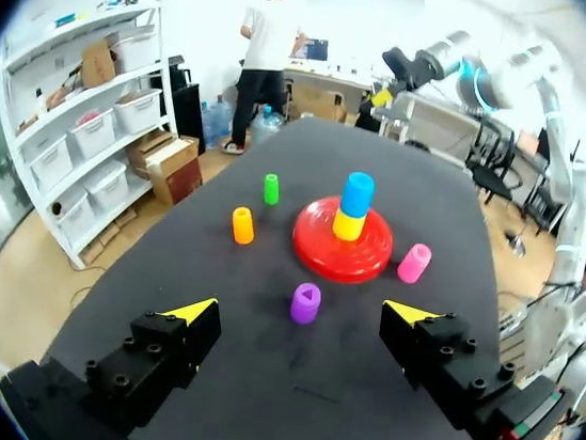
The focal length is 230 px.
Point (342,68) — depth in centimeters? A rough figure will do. 217 centimeters
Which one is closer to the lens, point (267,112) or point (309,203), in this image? point (309,203)
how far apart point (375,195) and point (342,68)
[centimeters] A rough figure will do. 243 centimeters
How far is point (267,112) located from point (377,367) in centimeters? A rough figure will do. 207 centimeters
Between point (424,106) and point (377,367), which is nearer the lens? point (377,367)
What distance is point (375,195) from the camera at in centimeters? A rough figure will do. 50 centimeters
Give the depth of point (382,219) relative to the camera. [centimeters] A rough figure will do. 44 centimeters
